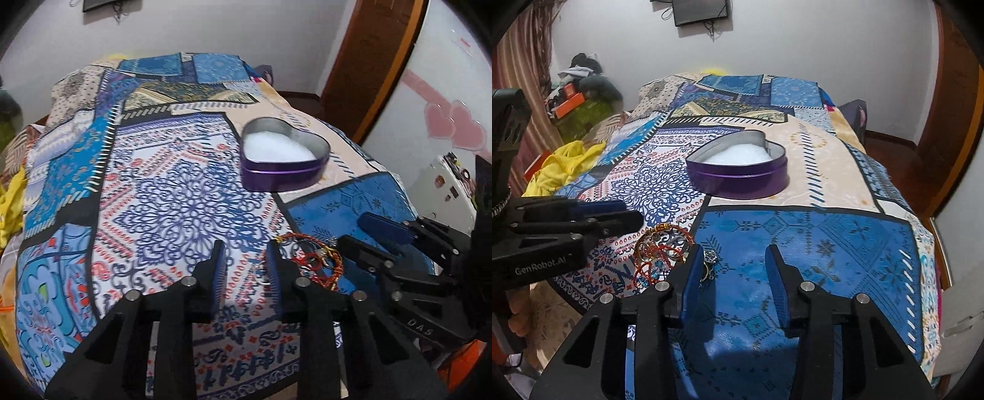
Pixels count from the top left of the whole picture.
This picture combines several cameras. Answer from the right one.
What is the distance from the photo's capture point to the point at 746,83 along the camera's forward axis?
712 mm

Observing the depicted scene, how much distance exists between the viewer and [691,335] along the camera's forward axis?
0.305 ft

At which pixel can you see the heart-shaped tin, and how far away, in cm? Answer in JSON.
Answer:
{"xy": [738, 173], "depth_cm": 16.2}

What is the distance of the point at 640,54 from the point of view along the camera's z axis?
42.59 inches

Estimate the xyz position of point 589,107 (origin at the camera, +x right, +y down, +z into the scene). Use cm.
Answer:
(-122.2, -81.8, 113.2)

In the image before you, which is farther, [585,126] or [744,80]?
[585,126]

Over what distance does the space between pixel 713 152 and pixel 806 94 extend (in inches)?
23.68

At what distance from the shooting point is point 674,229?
166 mm

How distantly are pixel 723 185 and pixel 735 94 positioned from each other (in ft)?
2.08

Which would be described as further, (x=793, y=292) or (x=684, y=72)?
(x=684, y=72)

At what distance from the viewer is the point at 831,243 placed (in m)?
0.12

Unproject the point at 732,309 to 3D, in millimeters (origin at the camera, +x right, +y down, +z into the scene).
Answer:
(1, 65, 105)

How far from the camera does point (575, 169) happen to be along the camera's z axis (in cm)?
45.7

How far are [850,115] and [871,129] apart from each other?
508 mm

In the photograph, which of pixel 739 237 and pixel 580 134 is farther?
pixel 580 134

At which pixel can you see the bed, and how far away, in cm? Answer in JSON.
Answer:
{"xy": [800, 240], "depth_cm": 13.1}

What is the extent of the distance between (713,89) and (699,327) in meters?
0.77

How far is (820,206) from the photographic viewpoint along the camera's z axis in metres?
0.15

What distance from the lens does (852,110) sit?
105.8cm
